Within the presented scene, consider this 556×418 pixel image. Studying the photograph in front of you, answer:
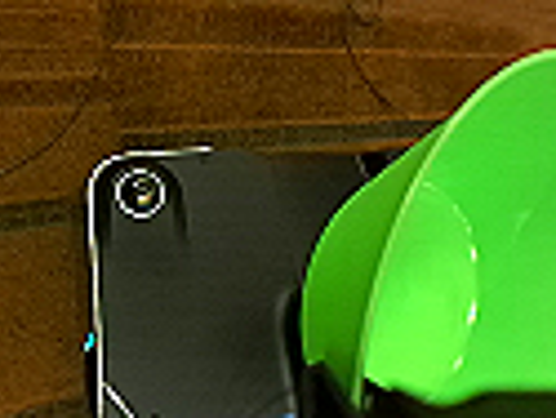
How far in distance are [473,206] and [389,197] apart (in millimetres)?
74

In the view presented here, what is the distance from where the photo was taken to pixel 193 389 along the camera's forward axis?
0.413 metres

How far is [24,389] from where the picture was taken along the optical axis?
60.6 centimetres

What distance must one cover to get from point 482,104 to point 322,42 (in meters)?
0.921

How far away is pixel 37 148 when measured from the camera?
2.255ft

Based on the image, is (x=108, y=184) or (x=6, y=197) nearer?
(x=108, y=184)

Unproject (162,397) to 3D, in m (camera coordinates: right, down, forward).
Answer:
(-0.116, 0.190, 0.401)

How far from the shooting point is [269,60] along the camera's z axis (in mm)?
917

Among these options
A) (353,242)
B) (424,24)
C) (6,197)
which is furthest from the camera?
(424,24)

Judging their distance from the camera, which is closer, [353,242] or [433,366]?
[353,242]

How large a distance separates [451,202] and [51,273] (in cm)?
66.2

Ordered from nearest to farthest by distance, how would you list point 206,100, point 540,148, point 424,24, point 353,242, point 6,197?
point 353,242 → point 540,148 → point 6,197 → point 206,100 → point 424,24

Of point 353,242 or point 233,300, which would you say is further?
point 233,300

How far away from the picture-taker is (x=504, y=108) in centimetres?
15.1

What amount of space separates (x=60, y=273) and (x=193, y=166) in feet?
1.114

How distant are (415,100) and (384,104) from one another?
105mm

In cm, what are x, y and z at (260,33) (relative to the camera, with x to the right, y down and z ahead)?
(-4.2, -40.3, 92.4)

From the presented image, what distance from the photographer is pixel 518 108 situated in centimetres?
15.2

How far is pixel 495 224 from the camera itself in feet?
0.614

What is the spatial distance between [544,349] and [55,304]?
675mm

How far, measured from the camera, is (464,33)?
1208 millimetres

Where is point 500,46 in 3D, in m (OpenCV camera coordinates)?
(0.678, -0.497, 1.260)

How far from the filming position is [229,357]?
1.424 feet
